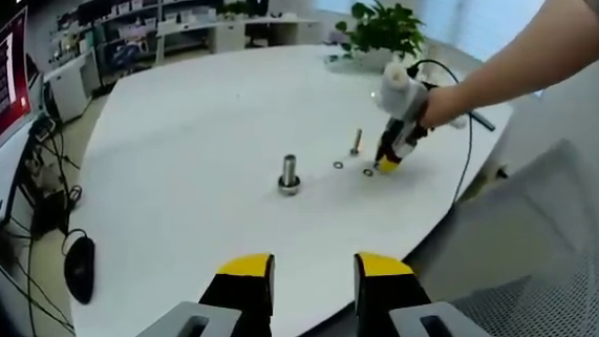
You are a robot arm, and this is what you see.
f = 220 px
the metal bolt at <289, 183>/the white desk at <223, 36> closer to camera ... the metal bolt
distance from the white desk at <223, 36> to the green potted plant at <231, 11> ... 0.647 meters
